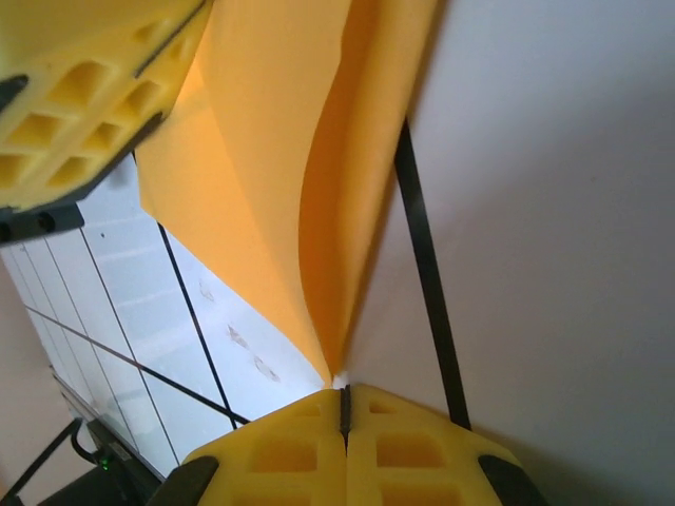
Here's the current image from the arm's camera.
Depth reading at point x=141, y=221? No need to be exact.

6 inches

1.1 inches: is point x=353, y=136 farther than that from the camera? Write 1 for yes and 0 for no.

1

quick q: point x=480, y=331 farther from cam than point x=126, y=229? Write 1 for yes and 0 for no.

0

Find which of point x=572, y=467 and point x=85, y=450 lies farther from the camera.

point x=85, y=450

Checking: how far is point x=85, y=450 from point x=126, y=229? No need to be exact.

15 inches

